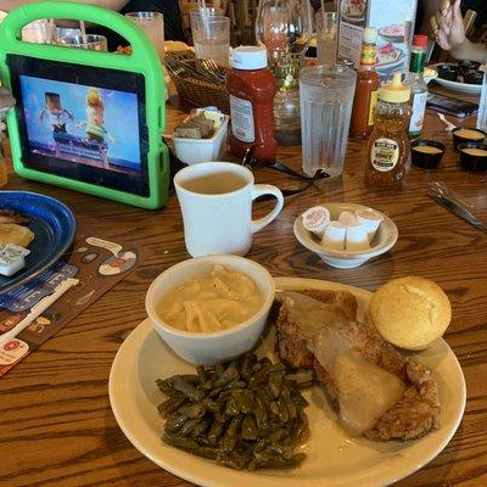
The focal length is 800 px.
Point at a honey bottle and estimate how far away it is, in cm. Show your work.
Location: (390, 136)
Edge pixels: (382, 186), (398, 73)
Apparent size = √((398 − 382)² + (186 − 73)²) = 114 px
Actual size ≈ 14.7 cm
Distance = focal length × actual size / apparent size = 800 × 14.7 / 114 = 103.2 cm
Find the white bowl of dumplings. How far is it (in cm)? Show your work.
Location: (211, 307)
Edge pixels: (150, 320), (274, 292)
Apparent size = √((274 − 150)² + (320 − 292)²) = 127 px
Actual size ≈ 11.6 cm
Distance = focal length × actual size / apparent size = 800 × 11.6 / 127 = 73.1 cm
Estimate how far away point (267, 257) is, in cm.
89.5
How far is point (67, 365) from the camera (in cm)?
73.9
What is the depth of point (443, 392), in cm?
69.1
